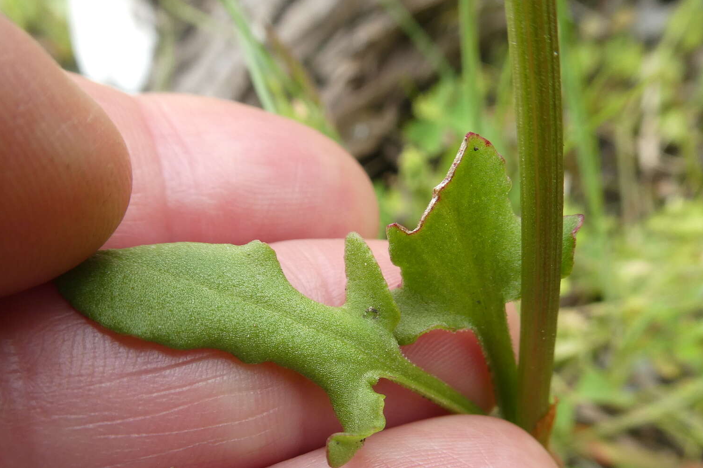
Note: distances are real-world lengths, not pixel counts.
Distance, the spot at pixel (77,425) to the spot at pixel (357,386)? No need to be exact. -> Roughly 1 in.
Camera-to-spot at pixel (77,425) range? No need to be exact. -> About 3 in from the camera.
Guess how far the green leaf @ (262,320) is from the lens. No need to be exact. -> 3 in.
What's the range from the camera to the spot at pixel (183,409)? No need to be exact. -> Looks like 3 in.
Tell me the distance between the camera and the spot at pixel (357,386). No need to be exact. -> I'd estimate 3 in.
